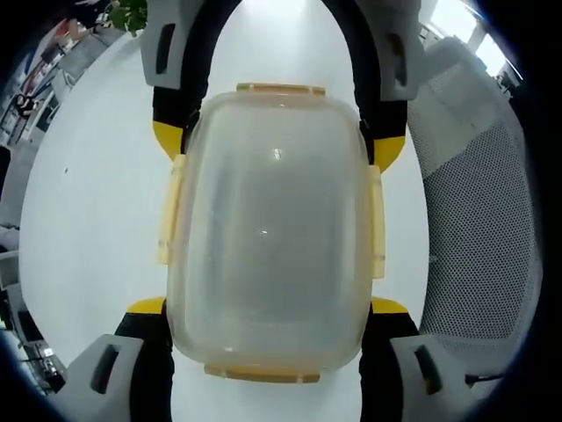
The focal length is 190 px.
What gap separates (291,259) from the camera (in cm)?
8.1

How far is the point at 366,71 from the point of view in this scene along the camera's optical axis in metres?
0.057

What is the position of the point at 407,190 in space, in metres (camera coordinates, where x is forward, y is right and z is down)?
(0.170, 0.147, -0.026)

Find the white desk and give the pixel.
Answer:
(88, 193)

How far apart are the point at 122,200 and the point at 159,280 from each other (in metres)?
0.107

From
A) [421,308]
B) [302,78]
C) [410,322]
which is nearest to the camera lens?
[410,322]

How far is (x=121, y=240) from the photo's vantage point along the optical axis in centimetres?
15.8

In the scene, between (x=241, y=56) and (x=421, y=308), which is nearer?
(x=421, y=308)

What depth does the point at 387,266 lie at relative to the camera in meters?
0.153

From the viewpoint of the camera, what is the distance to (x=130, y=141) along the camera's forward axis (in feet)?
0.609

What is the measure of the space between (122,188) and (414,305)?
366mm

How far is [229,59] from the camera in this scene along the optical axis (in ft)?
0.714

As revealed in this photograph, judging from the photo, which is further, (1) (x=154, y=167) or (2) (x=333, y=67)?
(2) (x=333, y=67)

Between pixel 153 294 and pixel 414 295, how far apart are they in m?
0.274

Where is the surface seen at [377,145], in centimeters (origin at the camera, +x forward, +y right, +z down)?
(8.9, 5.7, -3.8)

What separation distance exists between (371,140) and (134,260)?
233 mm

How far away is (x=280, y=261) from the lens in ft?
0.265

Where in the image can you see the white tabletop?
(97, 176)

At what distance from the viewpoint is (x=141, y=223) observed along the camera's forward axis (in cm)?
16.2

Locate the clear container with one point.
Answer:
(268,228)
